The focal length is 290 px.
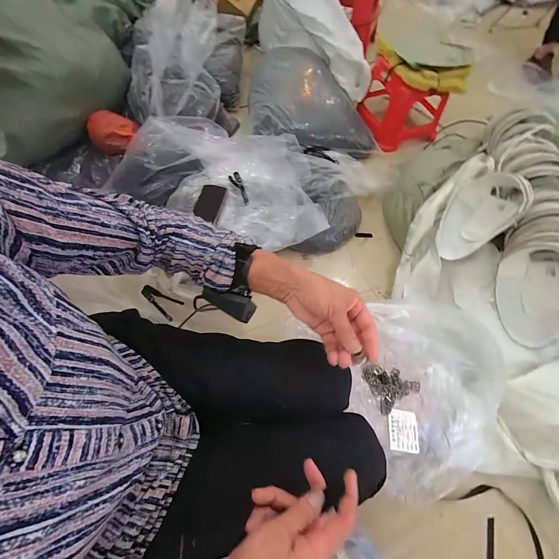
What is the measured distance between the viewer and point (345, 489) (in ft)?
0.91

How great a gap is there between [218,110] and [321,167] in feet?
1.77

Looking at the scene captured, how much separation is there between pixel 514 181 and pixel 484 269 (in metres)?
0.24

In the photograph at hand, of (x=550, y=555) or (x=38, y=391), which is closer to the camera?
(x=38, y=391)

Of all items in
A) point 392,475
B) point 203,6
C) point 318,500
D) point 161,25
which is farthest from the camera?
point 161,25

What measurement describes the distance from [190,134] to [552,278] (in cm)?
115.3

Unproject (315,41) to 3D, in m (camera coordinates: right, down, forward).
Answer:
(0.159, -1.048, 1.261)

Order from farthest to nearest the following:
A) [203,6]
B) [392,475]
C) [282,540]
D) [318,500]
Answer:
[203,6] > [392,475] > [318,500] > [282,540]

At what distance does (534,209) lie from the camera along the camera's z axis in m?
0.75

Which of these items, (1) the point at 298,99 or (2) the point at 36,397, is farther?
(1) the point at 298,99

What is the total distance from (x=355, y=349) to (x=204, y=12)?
128.8cm

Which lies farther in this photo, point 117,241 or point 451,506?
point 451,506

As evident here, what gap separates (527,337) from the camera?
72.8 centimetres

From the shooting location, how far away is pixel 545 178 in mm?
796

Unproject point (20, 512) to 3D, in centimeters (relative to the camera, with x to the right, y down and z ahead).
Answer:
(-15.8, 14.2, 17.5)

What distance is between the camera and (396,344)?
65.5 centimetres

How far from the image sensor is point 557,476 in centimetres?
65.4

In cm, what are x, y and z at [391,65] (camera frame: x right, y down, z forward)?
(44.0, -84.2, 112.6)

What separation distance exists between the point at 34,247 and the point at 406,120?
4.827ft

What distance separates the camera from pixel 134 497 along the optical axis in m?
0.32

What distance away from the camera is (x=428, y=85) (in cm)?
108.7

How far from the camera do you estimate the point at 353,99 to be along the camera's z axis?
1.29 m

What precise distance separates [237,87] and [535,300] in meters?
1.42
